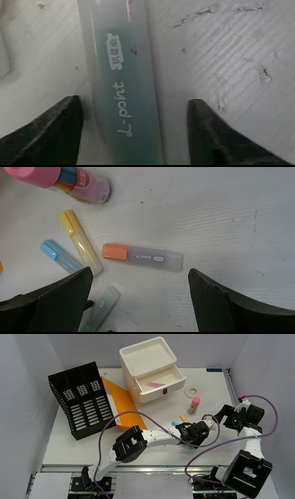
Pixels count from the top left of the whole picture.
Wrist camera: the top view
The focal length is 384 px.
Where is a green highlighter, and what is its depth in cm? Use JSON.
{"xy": [126, 138], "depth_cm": 14.0}
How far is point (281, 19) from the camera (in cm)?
14.8
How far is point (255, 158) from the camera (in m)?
0.086
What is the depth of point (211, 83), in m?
0.152
